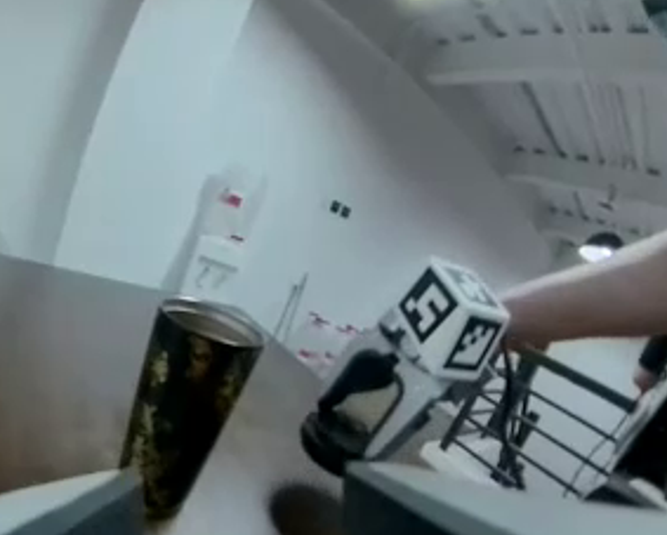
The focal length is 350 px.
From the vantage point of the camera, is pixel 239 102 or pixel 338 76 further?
pixel 338 76

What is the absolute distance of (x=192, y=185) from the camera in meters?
1.826

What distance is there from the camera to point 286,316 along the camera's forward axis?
8.891 ft

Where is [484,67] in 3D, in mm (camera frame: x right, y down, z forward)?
(1139, -1422, 2455)

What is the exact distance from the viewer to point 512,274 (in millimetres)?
4916

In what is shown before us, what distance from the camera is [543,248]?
5.364 metres

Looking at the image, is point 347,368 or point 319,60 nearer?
point 347,368

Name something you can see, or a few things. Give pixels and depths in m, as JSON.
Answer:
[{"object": "cup", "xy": [187, 401], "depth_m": 0.211}]

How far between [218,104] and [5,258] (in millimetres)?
1671

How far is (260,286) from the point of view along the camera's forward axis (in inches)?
97.79

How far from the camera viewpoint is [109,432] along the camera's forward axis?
0.925 ft

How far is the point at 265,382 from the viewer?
0.590 metres

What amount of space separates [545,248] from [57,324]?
622.3cm

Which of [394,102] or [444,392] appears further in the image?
[394,102]

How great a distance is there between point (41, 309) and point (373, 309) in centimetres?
300.6

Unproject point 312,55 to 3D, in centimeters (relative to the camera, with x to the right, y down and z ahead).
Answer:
(-7.9, -140.3, 221.7)

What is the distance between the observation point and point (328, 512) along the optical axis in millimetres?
333

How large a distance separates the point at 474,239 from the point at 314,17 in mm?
2791
